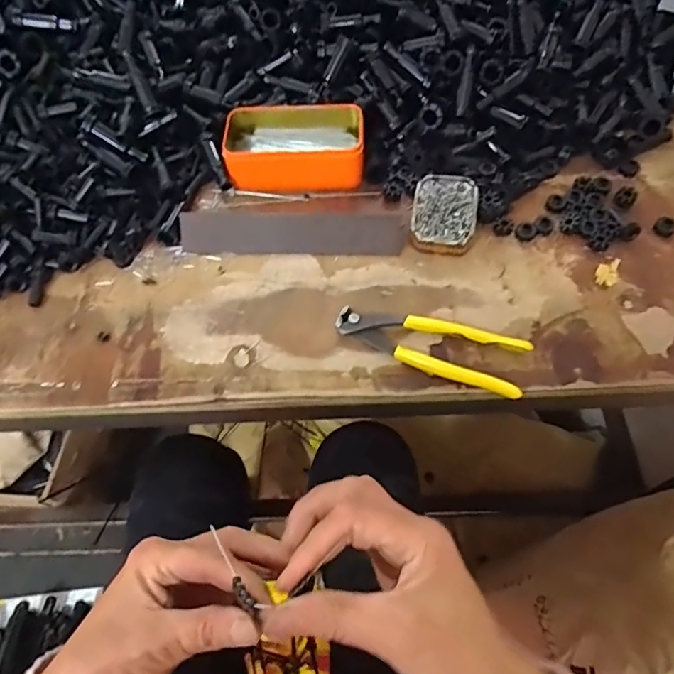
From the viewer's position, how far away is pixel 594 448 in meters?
0.958

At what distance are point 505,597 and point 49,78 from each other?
35.81 inches

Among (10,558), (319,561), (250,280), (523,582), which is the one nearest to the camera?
(319,561)

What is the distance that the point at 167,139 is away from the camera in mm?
554

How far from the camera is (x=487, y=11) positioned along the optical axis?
557mm

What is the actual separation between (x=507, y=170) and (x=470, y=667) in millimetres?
450

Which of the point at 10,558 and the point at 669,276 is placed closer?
the point at 669,276

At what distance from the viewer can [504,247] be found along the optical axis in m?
0.497

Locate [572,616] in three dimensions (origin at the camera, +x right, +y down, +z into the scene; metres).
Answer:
(0.295, 0.350, 0.620)

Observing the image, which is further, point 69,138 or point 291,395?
point 69,138

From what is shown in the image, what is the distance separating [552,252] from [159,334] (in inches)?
15.05

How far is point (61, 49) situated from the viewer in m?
0.572

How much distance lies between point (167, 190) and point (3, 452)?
0.670m

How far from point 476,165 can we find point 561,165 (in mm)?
95

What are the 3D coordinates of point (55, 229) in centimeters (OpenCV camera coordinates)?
(-27.6, -10.5, 50.2)

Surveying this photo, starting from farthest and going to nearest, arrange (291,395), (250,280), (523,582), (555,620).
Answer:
(523,582) > (555,620) > (250,280) > (291,395)

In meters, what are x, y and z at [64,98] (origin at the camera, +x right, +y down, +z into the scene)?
(-0.289, -0.253, 0.547)

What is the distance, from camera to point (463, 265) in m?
0.489

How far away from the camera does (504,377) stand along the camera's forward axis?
0.429m

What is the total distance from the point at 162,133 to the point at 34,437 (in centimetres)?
66.8

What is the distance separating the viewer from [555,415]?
111.8cm

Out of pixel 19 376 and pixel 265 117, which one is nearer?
pixel 19 376

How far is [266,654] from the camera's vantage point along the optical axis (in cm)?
44.9
